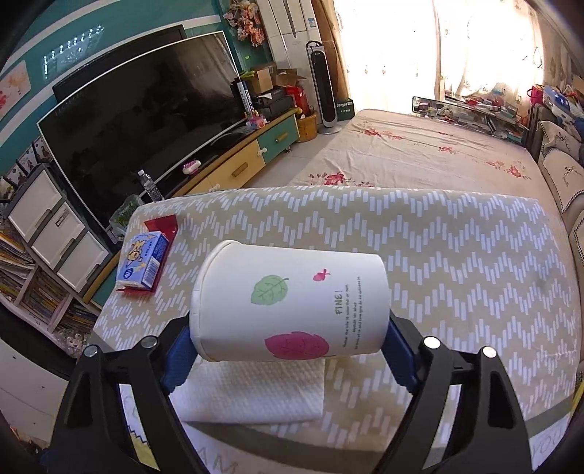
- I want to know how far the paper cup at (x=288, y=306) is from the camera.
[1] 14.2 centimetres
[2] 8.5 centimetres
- 2
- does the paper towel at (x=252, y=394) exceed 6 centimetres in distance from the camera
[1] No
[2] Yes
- 2
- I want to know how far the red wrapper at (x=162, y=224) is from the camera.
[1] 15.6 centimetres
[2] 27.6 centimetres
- 2
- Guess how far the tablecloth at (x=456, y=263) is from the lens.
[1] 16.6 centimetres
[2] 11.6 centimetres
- 1
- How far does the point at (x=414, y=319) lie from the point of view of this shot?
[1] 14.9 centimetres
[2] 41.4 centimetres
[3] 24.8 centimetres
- 1
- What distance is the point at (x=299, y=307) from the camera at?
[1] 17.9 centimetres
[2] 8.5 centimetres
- 2
